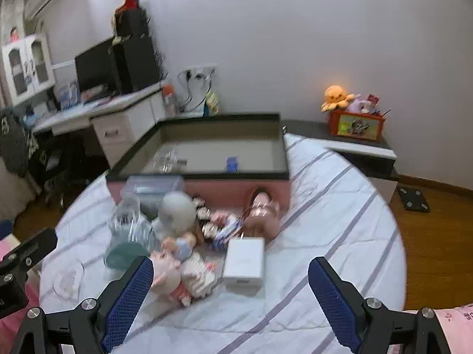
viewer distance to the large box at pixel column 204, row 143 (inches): 18
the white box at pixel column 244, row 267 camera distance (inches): 8
